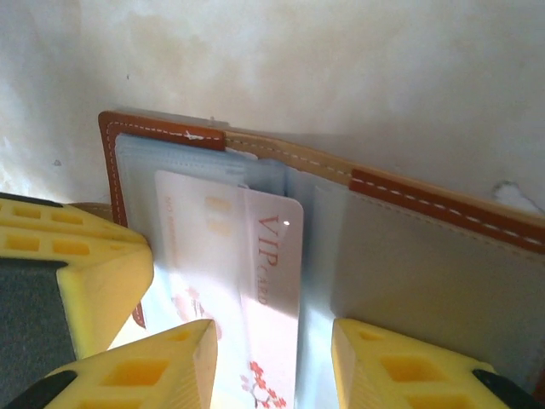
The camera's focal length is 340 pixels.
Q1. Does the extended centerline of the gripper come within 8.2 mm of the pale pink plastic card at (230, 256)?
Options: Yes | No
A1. No

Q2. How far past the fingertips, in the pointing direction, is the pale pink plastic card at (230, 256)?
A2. 19 mm

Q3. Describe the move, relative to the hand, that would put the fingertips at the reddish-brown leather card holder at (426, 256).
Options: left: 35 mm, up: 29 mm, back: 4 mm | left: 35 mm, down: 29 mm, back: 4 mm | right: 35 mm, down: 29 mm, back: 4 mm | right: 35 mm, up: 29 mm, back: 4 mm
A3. right: 35 mm, up: 29 mm, back: 4 mm

